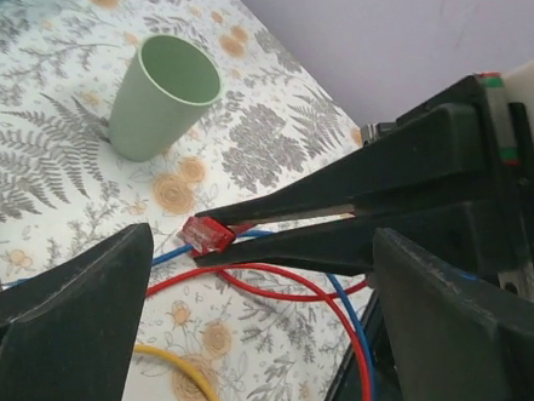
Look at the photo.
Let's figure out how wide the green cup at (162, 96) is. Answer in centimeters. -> 6.9 cm
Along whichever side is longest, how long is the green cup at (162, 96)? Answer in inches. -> 4.6 in
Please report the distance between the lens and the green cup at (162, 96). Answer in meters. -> 0.370 m
